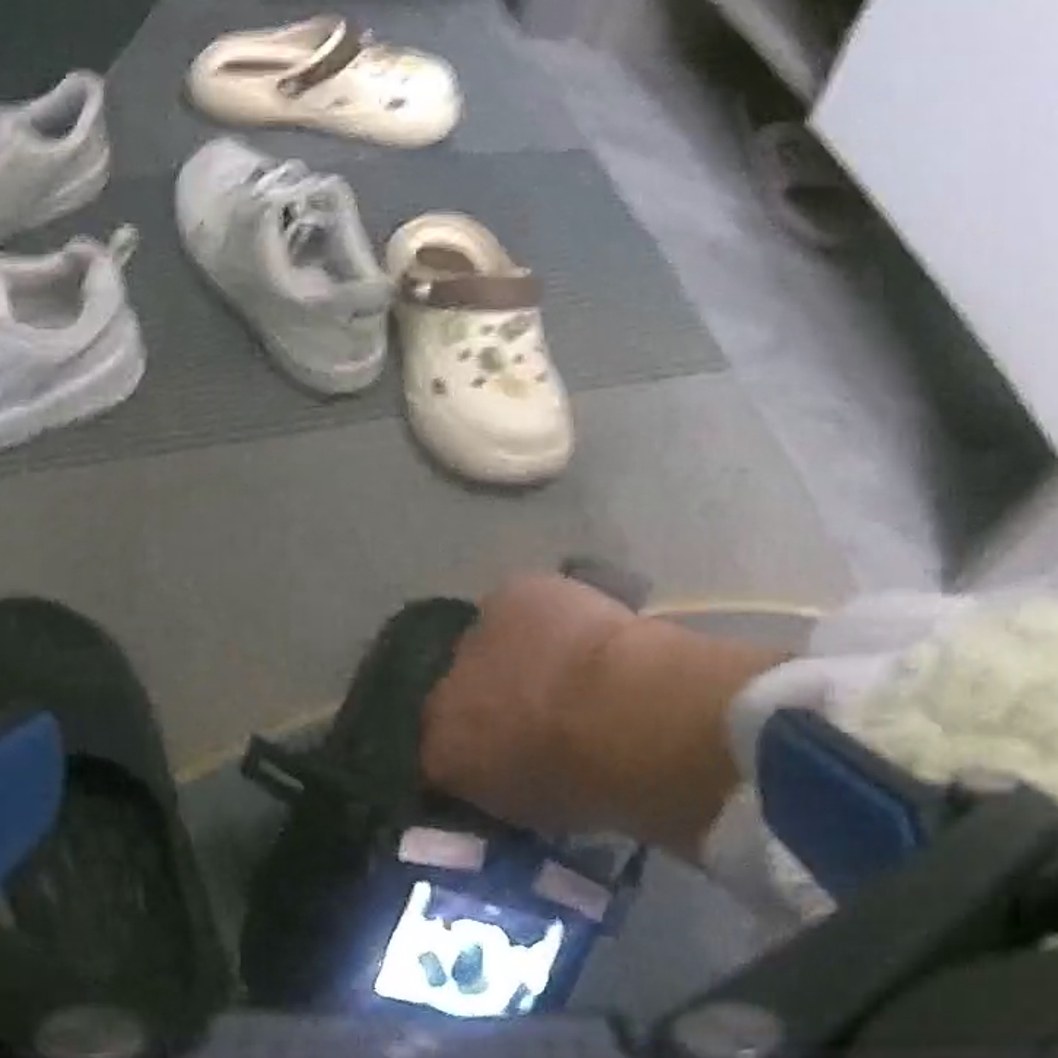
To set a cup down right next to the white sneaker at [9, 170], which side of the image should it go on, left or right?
left

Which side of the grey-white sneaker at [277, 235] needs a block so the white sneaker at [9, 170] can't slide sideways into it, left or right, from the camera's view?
left

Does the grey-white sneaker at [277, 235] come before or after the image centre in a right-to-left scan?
after

